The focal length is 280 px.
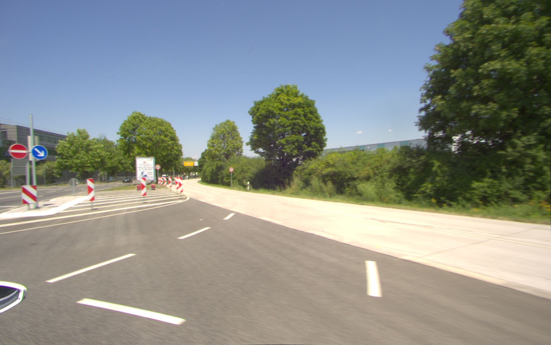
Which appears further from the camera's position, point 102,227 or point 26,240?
point 102,227

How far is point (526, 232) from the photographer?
7916 millimetres

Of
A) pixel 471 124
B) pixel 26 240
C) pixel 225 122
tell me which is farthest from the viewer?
pixel 225 122

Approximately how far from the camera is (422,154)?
55.0 feet

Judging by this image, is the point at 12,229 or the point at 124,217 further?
the point at 124,217

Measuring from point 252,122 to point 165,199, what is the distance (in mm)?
15079

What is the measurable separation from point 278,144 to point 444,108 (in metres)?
17.3

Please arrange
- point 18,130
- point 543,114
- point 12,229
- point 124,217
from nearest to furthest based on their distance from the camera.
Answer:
point 12,229
point 124,217
point 543,114
point 18,130

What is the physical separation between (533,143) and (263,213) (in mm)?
11603

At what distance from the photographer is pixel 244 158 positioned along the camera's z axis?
4904 cm

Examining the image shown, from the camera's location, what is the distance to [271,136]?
31.6 m

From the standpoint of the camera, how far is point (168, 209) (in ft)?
43.4

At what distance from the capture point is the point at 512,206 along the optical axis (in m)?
12.5

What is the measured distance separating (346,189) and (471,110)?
9259 mm

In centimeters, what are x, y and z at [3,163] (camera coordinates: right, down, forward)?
(-5026, -258, 5195)

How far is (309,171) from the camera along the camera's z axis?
2729 centimetres

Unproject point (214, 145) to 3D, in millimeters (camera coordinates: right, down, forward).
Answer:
(-11874, -5975, 54215)

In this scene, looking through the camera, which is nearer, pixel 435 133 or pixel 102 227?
pixel 102 227

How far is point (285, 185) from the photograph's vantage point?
96.6 feet

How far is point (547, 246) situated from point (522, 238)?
0.90 meters

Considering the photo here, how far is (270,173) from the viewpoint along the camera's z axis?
35873 mm

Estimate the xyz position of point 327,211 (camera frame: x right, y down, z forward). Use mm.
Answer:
(2364, 1458, 12858)

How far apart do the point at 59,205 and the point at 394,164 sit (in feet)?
60.5
